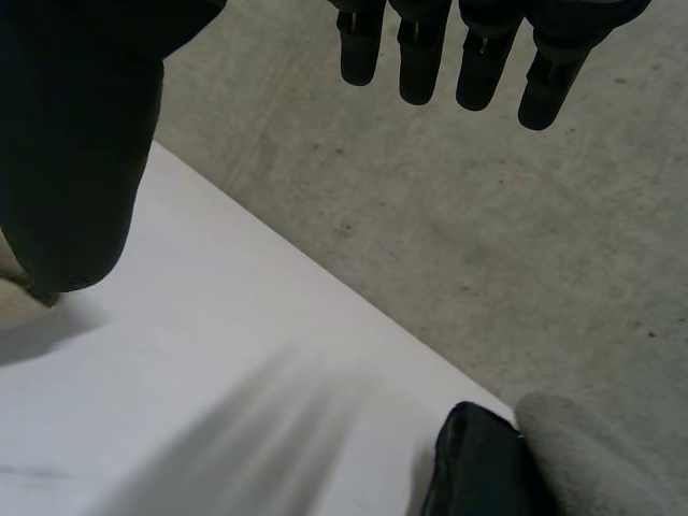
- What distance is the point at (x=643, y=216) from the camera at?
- The camera is 56.0 centimeters from the point at (x=643, y=216).
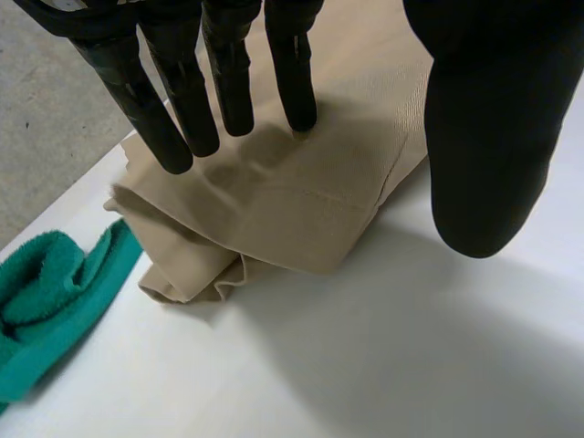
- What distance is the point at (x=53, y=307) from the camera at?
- The camera is 22.7 centimeters from the point at (x=53, y=307).
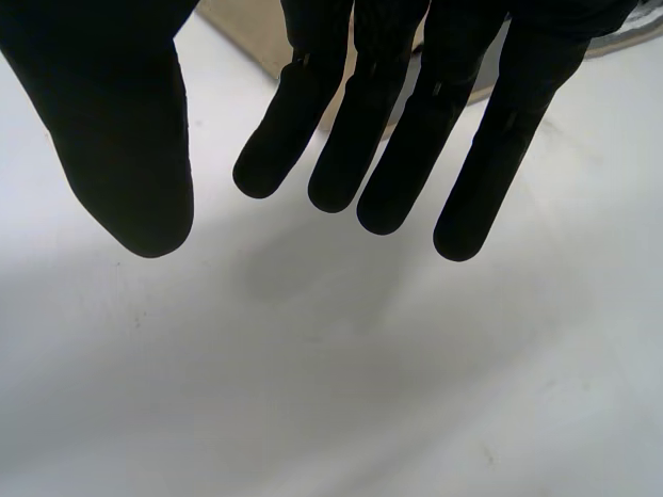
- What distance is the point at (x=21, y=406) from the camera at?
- The camera is 21.3 centimeters from the point at (x=21, y=406).
